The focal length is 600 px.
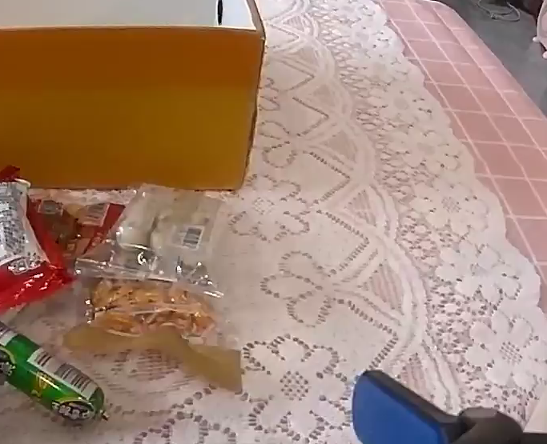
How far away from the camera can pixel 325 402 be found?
29.1cm

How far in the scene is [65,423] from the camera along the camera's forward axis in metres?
0.255

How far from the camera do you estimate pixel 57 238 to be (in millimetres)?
325

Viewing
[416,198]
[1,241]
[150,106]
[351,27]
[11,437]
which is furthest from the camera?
[351,27]

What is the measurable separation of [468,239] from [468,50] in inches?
12.54

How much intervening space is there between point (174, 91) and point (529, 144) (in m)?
0.340

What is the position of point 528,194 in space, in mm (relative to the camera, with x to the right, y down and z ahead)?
(206, -22, 451)

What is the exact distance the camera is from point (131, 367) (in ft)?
0.933

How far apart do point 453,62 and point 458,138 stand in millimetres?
148

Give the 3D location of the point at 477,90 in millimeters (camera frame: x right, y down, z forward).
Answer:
(206, -129, 563)

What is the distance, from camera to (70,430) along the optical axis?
0.830 feet

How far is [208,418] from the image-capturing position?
0.887 feet

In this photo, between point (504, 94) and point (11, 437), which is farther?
point (504, 94)

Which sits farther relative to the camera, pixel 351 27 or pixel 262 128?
pixel 351 27

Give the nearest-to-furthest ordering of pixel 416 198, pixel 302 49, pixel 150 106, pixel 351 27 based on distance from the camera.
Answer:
pixel 150 106, pixel 416 198, pixel 302 49, pixel 351 27

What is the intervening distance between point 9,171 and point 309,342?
19.7 cm

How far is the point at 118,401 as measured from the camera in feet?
0.888

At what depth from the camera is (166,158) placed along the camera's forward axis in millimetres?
364

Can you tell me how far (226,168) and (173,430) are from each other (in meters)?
0.173

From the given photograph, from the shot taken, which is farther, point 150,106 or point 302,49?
point 302,49

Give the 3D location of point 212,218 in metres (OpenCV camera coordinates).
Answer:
(-0.034, -0.002, 0.339)

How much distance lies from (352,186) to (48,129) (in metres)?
0.208

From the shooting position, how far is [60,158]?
350mm
